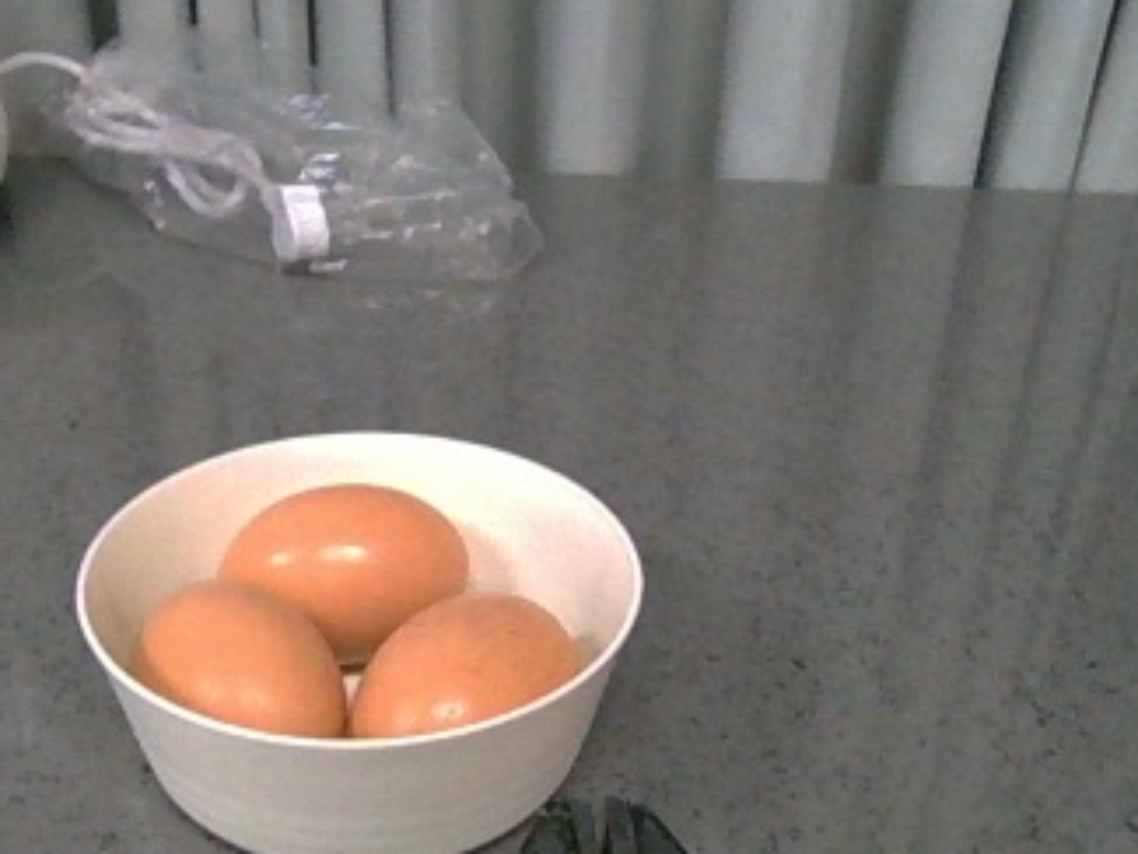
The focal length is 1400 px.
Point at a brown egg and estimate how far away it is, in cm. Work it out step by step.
Location: (474, 656)
Opposite edges: (354, 696), (560, 628)
Size in pixels = √((560 − 354)² + (696 − 628)²) = 217 px
Real size ≈ 4.5 cm
Distance = focal length × real size ÷ size in pixels = 1400 × 4.5 ÷ 217 = 29.0 cm
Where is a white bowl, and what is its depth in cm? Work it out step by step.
Location: (404, 803)
Opposite edges: (96, 652), (618, 652)
Size in pixels = 618 − 96 = 522 px
Real size ≈ 10.9 cm
Distance = focal length × real size ÷ size in pixels = 1400 × 10.9 ÷ 522 = 29.2 cm
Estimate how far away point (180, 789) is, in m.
0.284
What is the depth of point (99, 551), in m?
0.304
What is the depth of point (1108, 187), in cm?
69.6
